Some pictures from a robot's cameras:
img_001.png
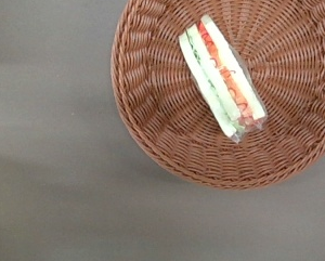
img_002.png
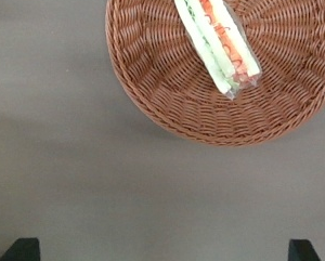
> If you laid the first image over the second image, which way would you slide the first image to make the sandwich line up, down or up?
up
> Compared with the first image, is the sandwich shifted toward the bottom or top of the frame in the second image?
top
